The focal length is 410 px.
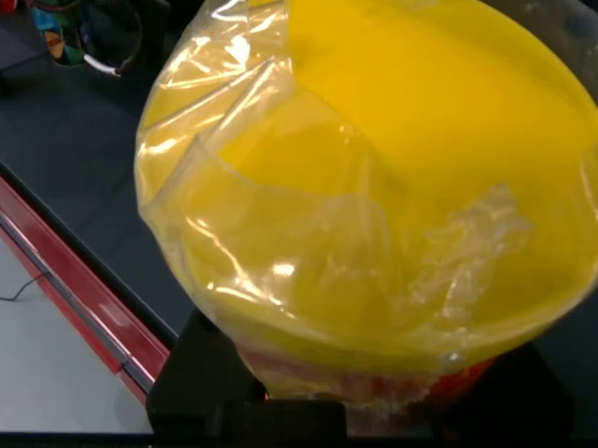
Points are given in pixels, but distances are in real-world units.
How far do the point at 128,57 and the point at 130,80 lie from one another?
3.1 cm

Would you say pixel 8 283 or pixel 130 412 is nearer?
pixel 130 412

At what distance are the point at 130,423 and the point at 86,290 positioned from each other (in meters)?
0.901

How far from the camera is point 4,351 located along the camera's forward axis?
1197 mm

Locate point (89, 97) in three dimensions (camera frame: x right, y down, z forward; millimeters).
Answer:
(-249, -150, 488)

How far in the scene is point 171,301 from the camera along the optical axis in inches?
12.39

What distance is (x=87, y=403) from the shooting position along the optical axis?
1.101 m

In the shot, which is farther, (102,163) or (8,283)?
(8,283)

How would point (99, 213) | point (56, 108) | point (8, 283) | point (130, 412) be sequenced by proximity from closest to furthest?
point (99, 213) < point (56, 108) < point (130, 412) < point (8, 283)

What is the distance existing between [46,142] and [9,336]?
1074 mm

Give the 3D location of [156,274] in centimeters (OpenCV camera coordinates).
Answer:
(-11.5, 4.1, 33.1)

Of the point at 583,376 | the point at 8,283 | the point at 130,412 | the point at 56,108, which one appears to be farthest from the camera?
the point at 8,283

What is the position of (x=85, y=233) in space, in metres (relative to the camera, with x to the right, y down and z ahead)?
(-0.186, 0.008, 0.358)

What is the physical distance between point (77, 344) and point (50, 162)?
963 mm

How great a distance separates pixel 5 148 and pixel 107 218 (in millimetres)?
165

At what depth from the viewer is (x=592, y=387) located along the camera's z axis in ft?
0.919

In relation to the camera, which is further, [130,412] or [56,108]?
[130,412]

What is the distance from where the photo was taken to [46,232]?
363mm

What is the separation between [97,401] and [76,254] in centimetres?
95.3

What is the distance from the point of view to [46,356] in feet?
3.876

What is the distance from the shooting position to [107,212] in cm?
37.4

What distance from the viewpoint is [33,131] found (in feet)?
1.466

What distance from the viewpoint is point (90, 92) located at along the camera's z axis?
49.5cm
